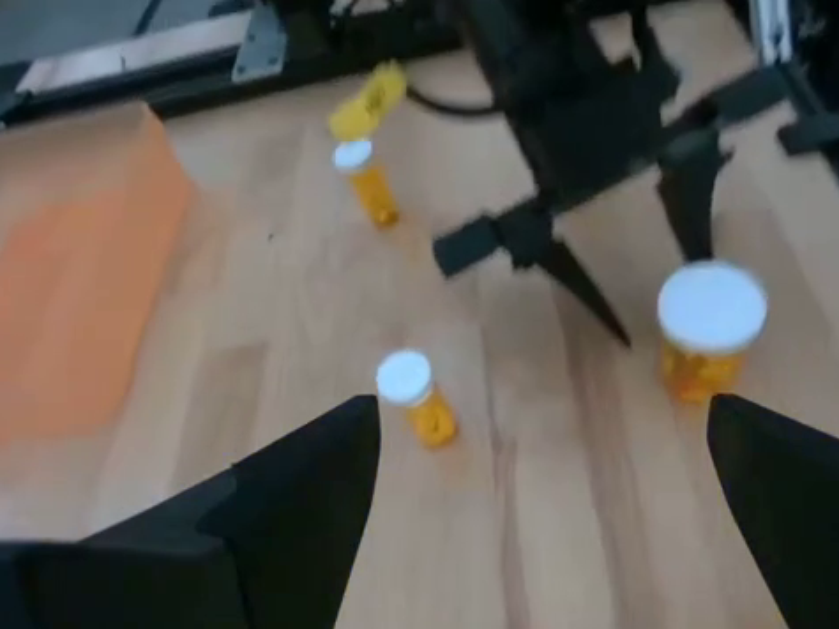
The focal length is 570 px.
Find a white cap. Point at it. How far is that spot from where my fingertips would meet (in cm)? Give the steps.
Where the fingertips would meet: at (549, 423), depth ≈ 11.0 cm
White cap: at (712, 297), depth ≈ 24.9 cm
Forward = object depth - fingertip depth = 24.9 - 11.0 = 13.9 cm
Right of the fingertips ≈ 8.4 cm
Down from the fingertips ≈ -3.0 cm
Distance = √(forward² + right² + down²) = √(13.9² + 8.4² + (-3.0)²) = 16.5 cm
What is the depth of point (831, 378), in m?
0.285
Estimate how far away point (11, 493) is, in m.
0.341
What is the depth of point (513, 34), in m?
0.255
